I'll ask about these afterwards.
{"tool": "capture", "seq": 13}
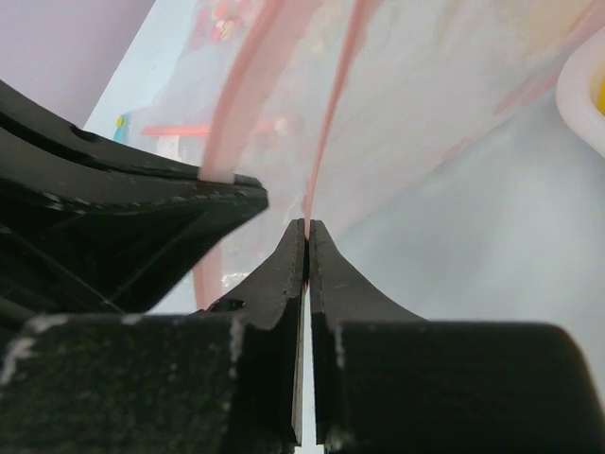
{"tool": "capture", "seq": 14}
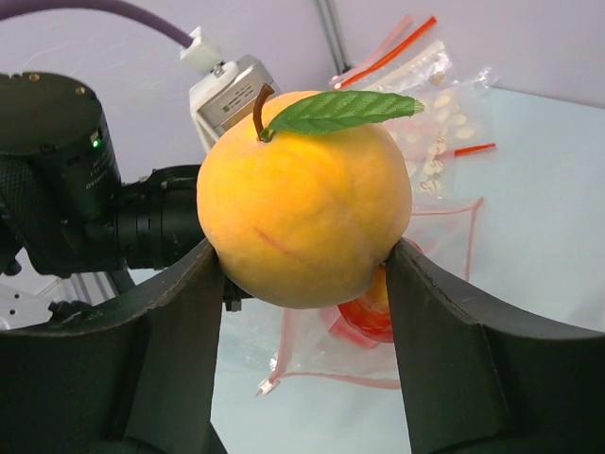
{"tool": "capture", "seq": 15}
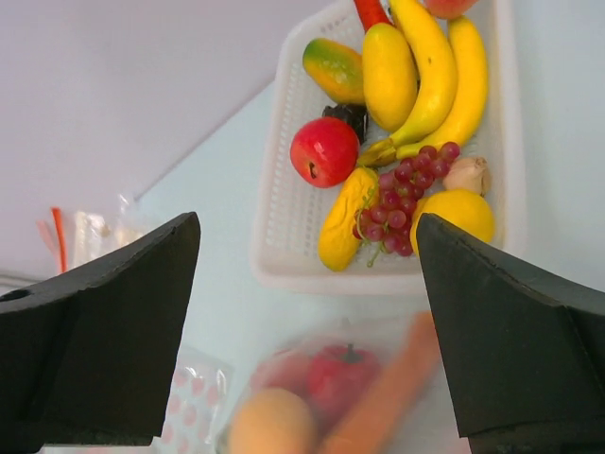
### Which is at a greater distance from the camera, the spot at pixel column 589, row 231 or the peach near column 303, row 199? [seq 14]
the spot at pixel column 589, row 231

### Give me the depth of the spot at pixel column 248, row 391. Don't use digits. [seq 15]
forty-six centimetres

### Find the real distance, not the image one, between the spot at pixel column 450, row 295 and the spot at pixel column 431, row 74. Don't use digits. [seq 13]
twenty-two centimetres

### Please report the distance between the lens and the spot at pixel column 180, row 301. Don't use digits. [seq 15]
twelve centimetres

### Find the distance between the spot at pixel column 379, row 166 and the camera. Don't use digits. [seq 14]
twelve centimetres

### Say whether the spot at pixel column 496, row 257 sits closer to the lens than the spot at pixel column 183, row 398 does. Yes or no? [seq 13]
no

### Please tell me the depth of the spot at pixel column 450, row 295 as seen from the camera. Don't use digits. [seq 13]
thirty centimetres

